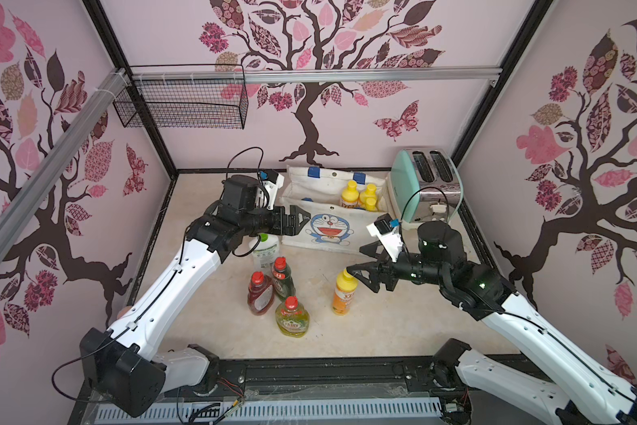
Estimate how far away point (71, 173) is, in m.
0.73
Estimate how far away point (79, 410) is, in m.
0.72
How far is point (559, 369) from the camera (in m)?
0.43
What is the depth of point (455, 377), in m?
0.65
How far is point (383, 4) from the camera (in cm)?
81.1
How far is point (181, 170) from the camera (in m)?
1.28
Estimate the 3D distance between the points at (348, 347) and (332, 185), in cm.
47.0
